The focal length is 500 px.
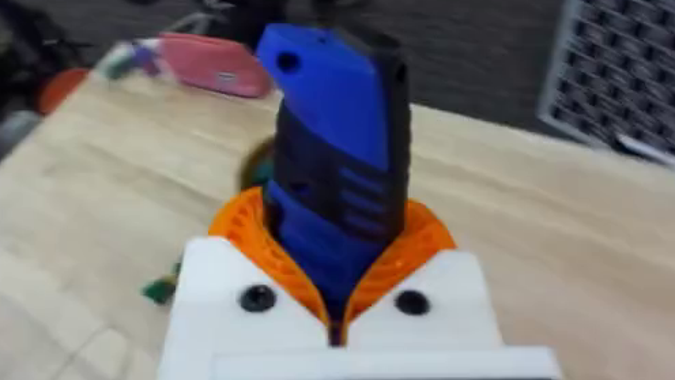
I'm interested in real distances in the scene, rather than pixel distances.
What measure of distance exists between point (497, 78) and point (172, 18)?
1.548m

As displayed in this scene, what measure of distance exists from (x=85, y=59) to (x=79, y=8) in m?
0.530

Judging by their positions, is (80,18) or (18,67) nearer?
(18,67)

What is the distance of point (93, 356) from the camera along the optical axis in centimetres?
65.8

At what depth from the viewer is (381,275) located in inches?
6.21

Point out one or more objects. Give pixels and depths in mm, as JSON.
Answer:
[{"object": "blue screwdriver", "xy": [338, 130], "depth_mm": 160}]

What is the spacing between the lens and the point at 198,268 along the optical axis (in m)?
0.151

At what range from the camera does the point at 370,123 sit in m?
0.157

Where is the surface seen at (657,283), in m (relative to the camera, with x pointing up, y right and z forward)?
(-0.103, 0.354, 0.567)

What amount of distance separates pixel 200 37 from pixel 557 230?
638mm

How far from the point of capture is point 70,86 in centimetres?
116.3

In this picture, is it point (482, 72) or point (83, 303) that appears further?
point (482, 72)

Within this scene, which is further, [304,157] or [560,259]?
[560,259]

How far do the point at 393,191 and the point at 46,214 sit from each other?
2.738 feet

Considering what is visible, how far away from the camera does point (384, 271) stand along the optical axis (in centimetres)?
15.9

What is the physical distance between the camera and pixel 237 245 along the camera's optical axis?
0.163m

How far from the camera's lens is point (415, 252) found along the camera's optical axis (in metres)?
0.166

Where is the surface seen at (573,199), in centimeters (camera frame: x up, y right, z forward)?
(-1.2, 30.0, 64.5)
